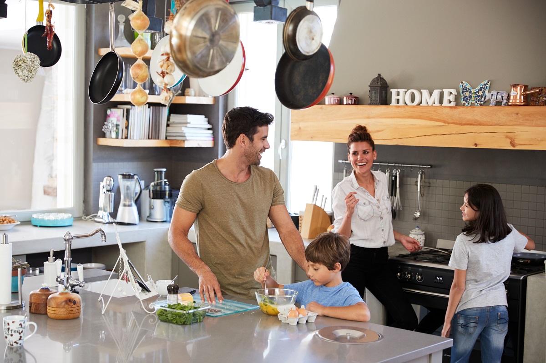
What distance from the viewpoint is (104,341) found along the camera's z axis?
2123 mm

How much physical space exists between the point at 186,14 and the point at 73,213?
148 inches

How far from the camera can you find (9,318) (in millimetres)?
2029

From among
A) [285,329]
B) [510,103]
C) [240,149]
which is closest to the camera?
[285,329]

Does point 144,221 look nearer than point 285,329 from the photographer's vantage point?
No

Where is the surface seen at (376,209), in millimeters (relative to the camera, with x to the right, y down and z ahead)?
(617, 165, 3857)

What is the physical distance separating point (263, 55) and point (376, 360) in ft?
12.5

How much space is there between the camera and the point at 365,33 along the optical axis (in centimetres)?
435

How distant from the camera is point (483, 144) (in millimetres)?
3789

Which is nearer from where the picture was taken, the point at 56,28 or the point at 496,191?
the point at 496,191

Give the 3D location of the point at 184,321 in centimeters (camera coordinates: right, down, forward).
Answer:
(-32, 50, 232)

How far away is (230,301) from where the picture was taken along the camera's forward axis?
266 centimetres

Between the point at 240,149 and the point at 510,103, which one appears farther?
the point at 510,103

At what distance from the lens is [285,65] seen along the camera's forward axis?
2.27 meters

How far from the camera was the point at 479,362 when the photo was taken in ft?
12.4

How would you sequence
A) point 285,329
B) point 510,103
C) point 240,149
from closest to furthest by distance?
1. point 285,329
2. point 240,149
3. point 510,103

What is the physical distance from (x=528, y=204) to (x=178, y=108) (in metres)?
3.11

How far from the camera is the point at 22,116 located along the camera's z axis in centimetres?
486

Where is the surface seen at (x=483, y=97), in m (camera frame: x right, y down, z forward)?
(1.25, -0.50, 3.86)

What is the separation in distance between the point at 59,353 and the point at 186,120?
11.6ft

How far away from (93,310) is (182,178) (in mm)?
3298

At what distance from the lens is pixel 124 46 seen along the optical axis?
16.6 ft

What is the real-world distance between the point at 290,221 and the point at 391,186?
156 cm
